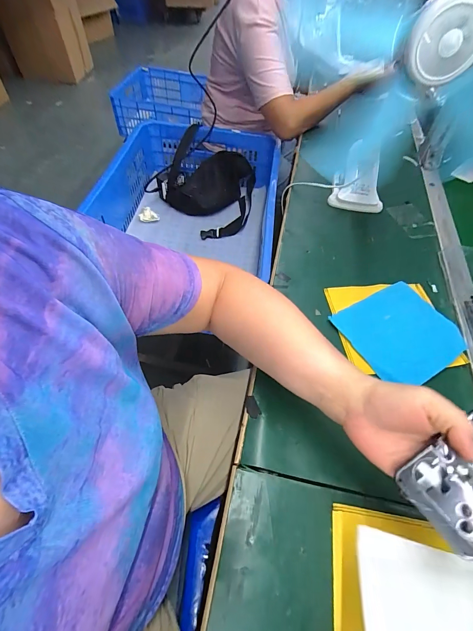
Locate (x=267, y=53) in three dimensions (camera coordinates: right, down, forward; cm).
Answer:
(7.4, -62.6, 73.2)

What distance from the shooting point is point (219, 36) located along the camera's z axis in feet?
2.67

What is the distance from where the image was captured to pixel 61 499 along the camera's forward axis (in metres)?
0.22

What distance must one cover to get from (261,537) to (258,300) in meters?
0.25

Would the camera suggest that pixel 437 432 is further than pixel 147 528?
No

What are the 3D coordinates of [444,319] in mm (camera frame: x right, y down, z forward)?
(332, 6, 488)

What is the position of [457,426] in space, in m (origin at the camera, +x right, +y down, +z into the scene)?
(0.170, 0.085, 0.236)

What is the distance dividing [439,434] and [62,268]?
1.048 feet

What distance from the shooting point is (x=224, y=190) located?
0.96 m

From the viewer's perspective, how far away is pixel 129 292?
263 millimetres

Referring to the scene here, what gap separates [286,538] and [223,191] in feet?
2.97

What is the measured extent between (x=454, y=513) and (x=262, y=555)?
0.18 meters

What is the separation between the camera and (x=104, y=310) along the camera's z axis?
242 millimetres

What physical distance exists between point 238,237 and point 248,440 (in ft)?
2.00

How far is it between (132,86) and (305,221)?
4.785 ft

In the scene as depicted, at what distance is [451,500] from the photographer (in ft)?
0.78

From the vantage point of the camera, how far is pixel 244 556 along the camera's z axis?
0.30m

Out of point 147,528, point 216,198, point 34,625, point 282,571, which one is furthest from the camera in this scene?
point 216,198

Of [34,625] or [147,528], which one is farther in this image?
[147,528]

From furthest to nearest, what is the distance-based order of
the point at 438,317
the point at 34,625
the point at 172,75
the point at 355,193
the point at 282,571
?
the point at 172,75, the point at 355,193, the point at 438,317, the point at 282,571, the point at 34,625

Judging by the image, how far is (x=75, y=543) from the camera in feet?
0.70

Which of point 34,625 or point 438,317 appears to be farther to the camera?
point 438,317

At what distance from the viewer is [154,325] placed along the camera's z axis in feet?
1.03
